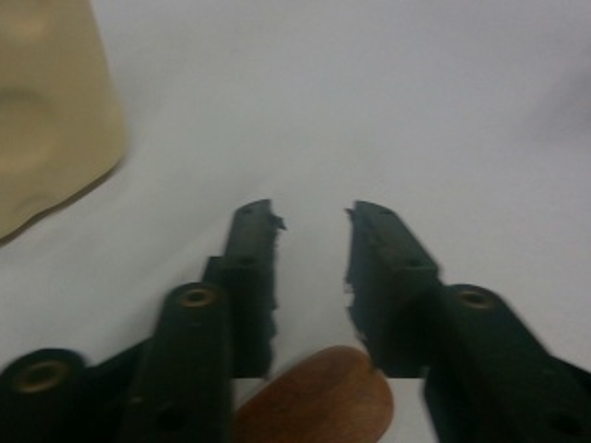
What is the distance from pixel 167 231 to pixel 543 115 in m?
0.203

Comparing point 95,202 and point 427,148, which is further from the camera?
point 427,148

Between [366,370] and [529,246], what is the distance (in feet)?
0.327

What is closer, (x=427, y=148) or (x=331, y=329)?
(x=331, y=329)

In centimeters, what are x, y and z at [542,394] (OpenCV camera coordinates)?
(3.2, 2.2, 5.3)

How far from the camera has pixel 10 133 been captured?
0.113 meters

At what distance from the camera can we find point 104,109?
136 mm

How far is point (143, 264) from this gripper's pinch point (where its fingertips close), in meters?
0.070

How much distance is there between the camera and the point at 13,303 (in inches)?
5.25

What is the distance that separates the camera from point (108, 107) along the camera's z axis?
0.138m

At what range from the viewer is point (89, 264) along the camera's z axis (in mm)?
144

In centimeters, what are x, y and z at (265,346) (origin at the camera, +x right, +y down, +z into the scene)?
(-0.7, 2.7, 8.7)

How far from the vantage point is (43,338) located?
0.129 m

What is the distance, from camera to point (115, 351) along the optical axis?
0.426 ft

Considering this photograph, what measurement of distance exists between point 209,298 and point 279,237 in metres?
0.088

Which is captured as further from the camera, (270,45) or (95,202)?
(270,45)

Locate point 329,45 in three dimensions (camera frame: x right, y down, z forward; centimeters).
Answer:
(1.9, -10.1, 23.1)

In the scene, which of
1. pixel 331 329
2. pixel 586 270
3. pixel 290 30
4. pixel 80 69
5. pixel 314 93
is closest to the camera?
pixel 80 69

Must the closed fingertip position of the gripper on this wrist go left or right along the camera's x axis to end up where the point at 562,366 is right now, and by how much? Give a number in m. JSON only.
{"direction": "right", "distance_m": 0.035}

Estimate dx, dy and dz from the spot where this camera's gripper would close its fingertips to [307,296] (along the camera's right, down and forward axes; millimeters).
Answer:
(1, 20, 36)

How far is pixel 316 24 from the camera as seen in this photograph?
240 mm

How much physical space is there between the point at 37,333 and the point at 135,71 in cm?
13.5

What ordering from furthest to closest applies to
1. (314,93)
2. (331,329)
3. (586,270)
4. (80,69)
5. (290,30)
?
(290,30), (314,93), (586,270), (331,329), (80,69)

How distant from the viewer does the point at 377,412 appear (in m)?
0.115

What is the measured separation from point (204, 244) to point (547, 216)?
151 mm

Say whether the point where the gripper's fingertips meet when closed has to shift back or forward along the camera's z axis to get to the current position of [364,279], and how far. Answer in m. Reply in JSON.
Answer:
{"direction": "back", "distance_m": 0.017}

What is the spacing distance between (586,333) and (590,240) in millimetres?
45
